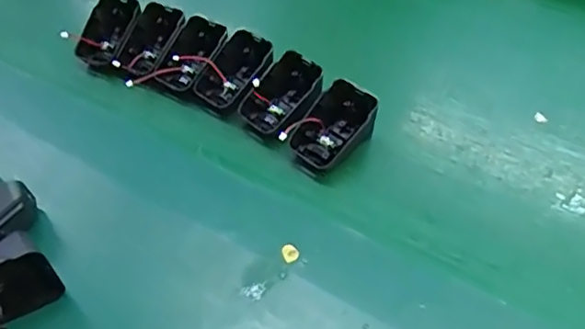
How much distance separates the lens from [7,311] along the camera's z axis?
38.1 centimetres

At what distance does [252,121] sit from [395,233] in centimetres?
15.0

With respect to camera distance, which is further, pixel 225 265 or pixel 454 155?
pixel 454 155

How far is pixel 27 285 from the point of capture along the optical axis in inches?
15.28

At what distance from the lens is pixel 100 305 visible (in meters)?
0.378

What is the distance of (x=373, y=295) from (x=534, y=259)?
111 millimetres

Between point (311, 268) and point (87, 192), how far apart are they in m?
0.178

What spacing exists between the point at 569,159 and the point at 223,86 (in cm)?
27.9

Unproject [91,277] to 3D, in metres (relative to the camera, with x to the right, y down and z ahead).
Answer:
(-0.135, 0.077, 0.393)

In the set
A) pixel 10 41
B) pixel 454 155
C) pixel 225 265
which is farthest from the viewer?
pixel 10 41

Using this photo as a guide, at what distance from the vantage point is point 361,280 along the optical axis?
37.7 cm

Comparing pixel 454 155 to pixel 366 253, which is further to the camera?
pixel 454 155

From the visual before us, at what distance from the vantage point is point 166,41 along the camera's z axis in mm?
518

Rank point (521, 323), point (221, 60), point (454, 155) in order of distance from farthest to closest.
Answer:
point (221, 60)
point (454, 155)
point (521, 323)

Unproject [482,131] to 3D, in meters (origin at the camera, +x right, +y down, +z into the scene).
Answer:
(0.151, -0.026, 0.463)

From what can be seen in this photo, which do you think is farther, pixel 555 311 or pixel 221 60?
pixel 221 60

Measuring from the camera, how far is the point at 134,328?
0.364 m

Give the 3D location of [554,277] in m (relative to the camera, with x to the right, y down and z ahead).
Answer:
(0.168, 0.073, 0.374)

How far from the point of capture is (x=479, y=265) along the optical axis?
15.17 inches

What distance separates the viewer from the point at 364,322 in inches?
14.03

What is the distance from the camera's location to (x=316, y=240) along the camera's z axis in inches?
15.82

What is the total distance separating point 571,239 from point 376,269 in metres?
0.134

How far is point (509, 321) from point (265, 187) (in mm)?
191
